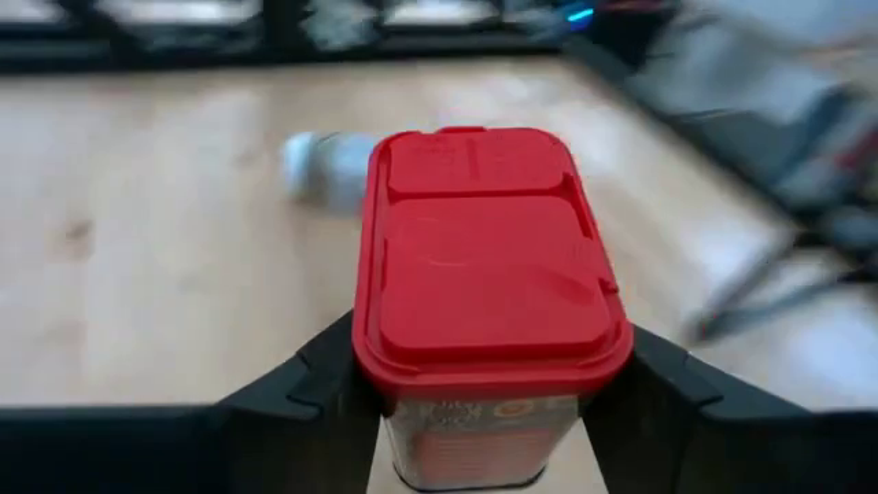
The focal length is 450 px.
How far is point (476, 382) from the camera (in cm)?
6.9
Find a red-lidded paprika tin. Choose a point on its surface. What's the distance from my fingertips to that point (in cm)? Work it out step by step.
Where the fingertips would meet: at (480, 319), depth ≈ 10.9 cm
Red-lidded paprika tin: at (483, 268), depth ≈ 7.7 cm
Forward = object depth - fingertip depth = 7.7 - 10.9 = -3.2 cm
Right of the fingertips ≈ -0.3 cm
Down from the fingertips ≈ -1.4 cm
Straight-line distance = √(forward² + right² + down²) = √((-3.2)² + (-0.3)² + (-1.4)²) = 3.5 cm
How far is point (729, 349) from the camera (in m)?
0.289
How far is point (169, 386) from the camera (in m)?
0.215
